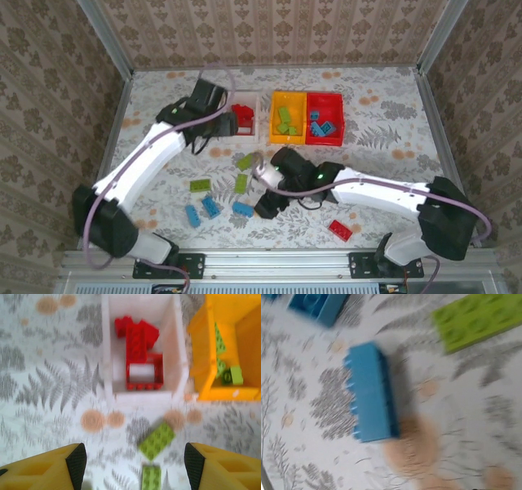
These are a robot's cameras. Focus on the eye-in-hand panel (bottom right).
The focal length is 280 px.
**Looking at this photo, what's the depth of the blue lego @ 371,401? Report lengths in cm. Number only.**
17.5

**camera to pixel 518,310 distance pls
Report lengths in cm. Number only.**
18.7

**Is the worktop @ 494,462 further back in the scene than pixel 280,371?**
Nope.

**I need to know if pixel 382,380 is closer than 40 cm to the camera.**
Yep.

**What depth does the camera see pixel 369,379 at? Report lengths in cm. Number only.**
17.8

